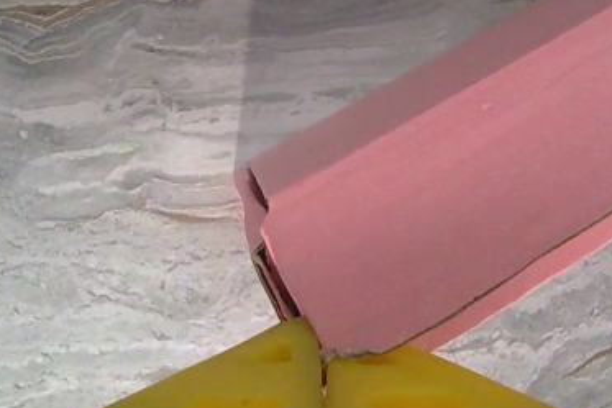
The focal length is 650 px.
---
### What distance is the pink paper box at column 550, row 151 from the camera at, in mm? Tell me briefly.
Roughly 108 mm.

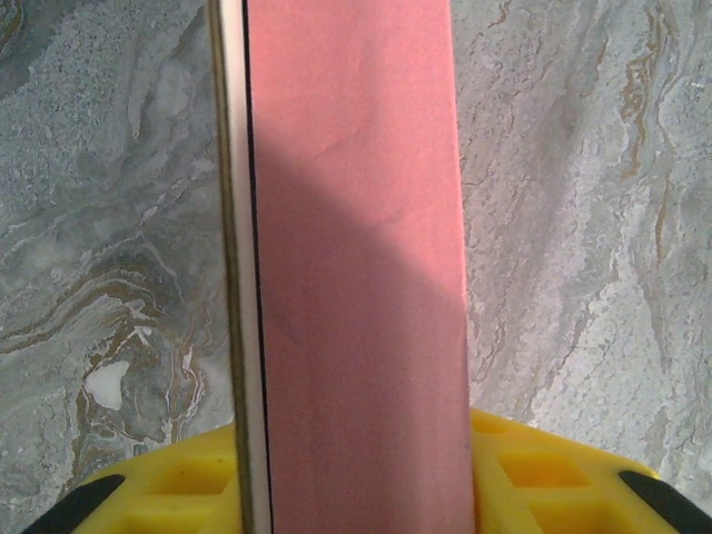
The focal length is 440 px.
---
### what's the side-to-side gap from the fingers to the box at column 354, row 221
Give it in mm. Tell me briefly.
Roughly 2 mm left.

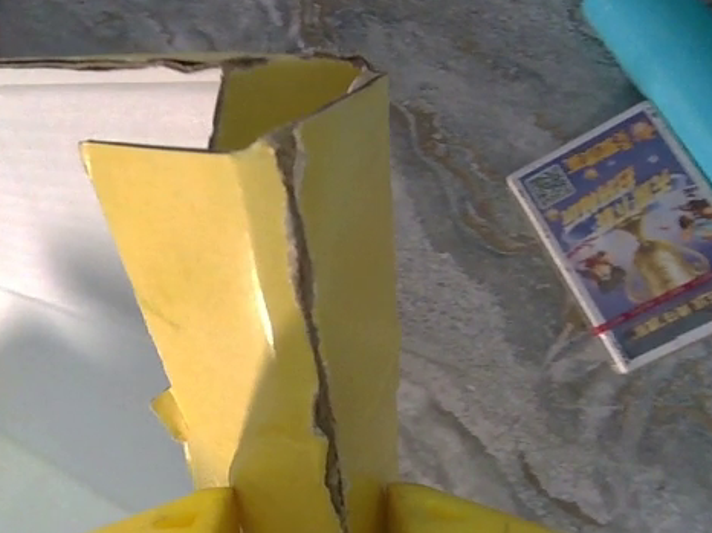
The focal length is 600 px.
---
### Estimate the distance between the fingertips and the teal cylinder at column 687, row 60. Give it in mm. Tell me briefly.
About 217 mm.

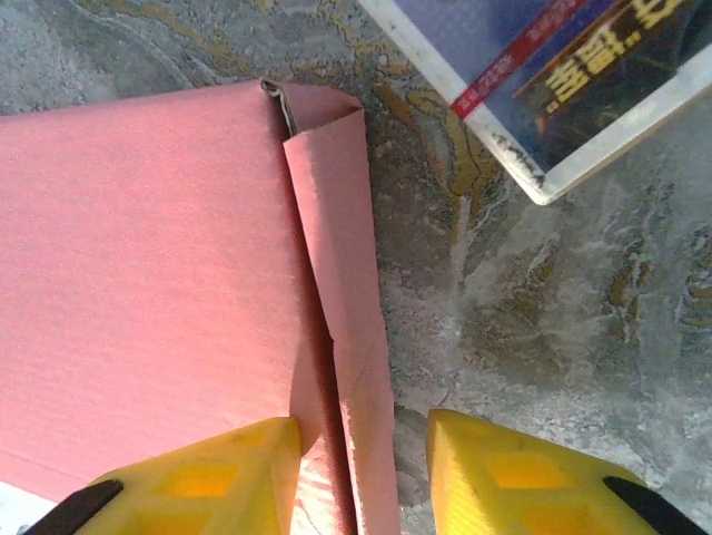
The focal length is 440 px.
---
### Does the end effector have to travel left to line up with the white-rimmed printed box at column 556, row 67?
no

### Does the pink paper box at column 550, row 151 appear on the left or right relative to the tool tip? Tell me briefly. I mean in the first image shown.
That's right.

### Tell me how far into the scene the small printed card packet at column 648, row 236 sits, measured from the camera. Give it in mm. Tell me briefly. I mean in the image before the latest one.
It's roughly 222 mm from the lens.

